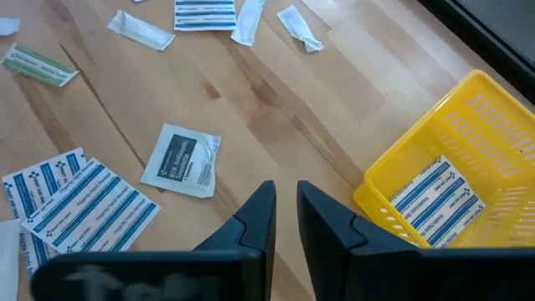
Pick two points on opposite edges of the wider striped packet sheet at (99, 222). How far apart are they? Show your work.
Real size ≈ 6.6 cm
Opposite edges: (58, 192), (130, 245)
Size in the image = √((130 − 58)² + (245 − 192)²) = 89 px
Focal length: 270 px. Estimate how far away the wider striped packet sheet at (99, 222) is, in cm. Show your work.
Distance from the camera = focal length × real size / size in the image = 270 × 6.6 / 89 = 20.0 cm
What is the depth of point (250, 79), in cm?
25.2
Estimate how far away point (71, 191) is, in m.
0.196
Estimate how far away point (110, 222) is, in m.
0.192
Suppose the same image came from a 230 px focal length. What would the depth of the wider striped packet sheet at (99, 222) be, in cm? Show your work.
Distance from the camera = focal length × real size / size in the image = 230 × 6.6 / 89 = 17.1 cm
